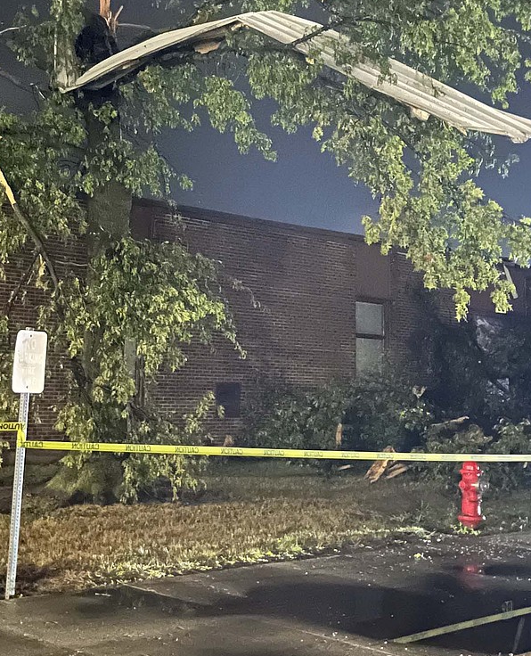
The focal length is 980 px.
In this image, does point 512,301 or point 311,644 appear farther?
point 512,301

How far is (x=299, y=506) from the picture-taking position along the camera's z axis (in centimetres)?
1262

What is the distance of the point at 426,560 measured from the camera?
9.60 m

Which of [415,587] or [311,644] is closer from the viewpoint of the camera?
[311,644]

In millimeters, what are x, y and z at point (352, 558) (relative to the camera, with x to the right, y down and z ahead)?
(815, 2184, 9455)

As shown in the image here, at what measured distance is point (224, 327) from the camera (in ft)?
40.6

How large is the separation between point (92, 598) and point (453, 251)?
6.99 m

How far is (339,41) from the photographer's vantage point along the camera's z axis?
424 inches

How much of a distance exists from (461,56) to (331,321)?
11.1 metres

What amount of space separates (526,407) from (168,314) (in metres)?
11.0

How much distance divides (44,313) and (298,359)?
34.7 ft

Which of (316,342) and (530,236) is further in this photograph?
(316,342)

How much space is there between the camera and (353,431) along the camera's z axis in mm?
17711

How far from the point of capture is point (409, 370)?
2323 cm

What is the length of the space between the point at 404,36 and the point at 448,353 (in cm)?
1117

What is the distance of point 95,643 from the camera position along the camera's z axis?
19.9ft

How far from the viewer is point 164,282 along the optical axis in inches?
431

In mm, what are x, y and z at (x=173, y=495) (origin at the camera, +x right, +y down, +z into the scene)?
(-1166, 2102, 12321)

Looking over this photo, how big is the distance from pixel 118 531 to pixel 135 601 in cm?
272

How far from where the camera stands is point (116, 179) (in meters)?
11.9

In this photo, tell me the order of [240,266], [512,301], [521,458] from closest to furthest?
[521,458] → [240,266] → [512,301]

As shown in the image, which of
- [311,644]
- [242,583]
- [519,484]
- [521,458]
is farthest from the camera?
[519,484]

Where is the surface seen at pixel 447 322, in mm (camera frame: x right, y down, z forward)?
(4296, -149, 23623)
